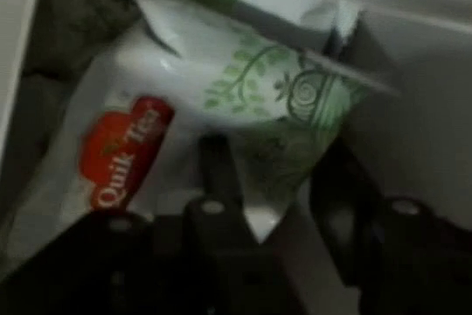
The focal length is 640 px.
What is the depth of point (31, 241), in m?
0.147
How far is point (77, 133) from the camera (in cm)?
15.1
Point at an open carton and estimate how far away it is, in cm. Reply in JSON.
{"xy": [426, 137], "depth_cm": 15.8}
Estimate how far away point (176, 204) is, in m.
0.162
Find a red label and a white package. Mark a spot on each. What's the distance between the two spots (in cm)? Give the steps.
Red label: at (128, 149), depth ≈ 15.2 cm
White package: at (190, 80), depth ≈ 15.5 cm
Gap across the image ≈ 2.2 cm
Depth gap = 15.5 - 15.2 = 0.3 cm
Straight-line distance = sqrt(gap across the image^2 + depth gap^2) = sqrt(2.2^2 + 0.3^2) = 2.2 cm
